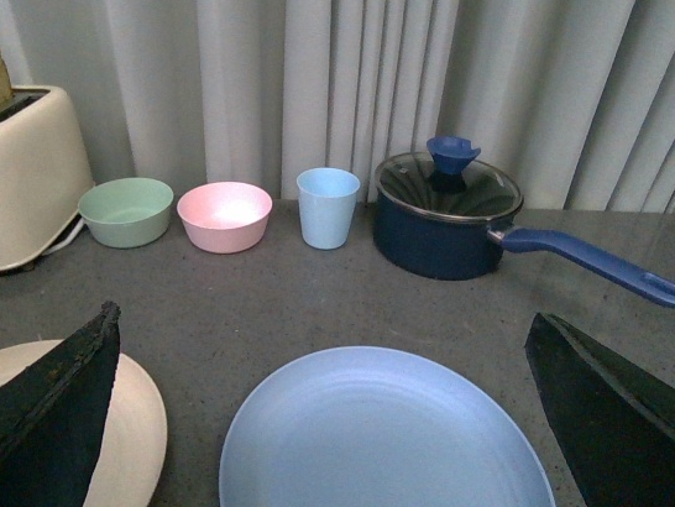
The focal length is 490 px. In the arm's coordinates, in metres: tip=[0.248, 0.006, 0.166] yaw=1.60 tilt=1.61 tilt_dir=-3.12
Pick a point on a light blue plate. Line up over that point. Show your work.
Light blue plate: at (355, 426)
Spot straight below the gripper: below the picture
Offset right in the picture ~ 0.044 m
Offset up in the picture ~ 0.186 m
Picture right, in the arm's axes = (cos(yaw), sin(yaw)) = (cos(1.60), sin(1.60)) = (-0.029, 1.000)
Picture up, in the arm's axes = (-sin(yaw), cos(yaw)) = (-1.000, -0.029)
Move = offset right * picture right + offset up * picture up = 0.044 * (-0.029, 1.000) + 0.186 * (-1.000, -0.029) = (-0.187, 0.039) m
Goal = tip + move = (0.248, 0.006) + (-0.187, 0.039) = (0.061, 0.045) m
Distance to move = sqrt((-0.187)**2 + 0.039**2) = 0.191 m
Lined up before the move (within 0.02 m)? 0.191 >= 0.02, so no
